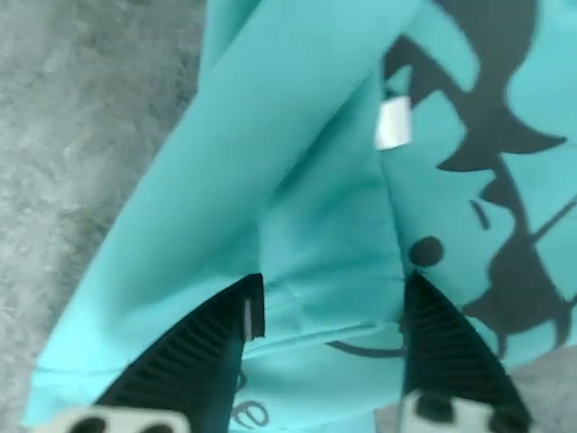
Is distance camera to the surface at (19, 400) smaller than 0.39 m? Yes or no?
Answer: yes
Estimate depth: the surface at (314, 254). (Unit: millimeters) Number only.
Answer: 123
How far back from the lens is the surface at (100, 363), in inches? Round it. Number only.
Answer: 5
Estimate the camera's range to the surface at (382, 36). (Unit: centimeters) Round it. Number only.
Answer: 10
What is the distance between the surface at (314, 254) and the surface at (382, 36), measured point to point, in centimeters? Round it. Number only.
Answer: 6
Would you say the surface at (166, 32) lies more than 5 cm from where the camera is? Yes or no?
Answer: yes
